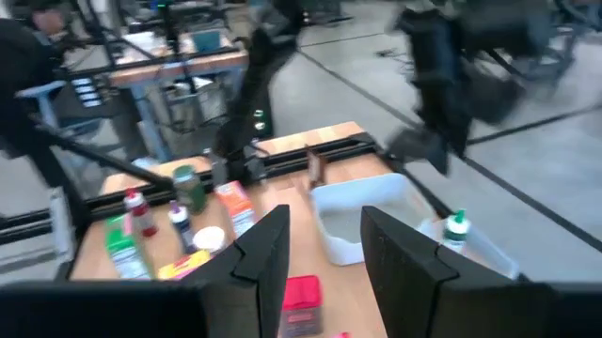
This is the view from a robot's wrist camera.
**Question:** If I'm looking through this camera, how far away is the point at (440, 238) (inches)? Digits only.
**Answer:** 20.1

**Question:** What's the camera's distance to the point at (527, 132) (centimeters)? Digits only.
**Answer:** 244.9

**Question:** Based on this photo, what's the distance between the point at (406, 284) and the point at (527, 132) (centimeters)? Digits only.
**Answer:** 300.7

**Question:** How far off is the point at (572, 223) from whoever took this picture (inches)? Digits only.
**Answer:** 64.9

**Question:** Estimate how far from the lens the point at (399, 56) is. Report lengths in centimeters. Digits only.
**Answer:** 433.3

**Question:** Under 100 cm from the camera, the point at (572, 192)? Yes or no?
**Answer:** no

